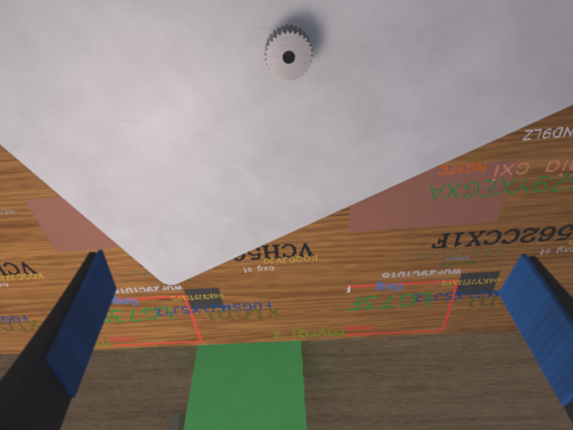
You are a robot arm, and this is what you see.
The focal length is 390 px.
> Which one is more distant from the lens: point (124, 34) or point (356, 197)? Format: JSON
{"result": "point (356, 197)"}
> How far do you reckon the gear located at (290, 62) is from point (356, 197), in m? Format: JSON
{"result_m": 0.178}
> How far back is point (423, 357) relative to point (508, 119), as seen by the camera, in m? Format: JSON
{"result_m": 1.702}
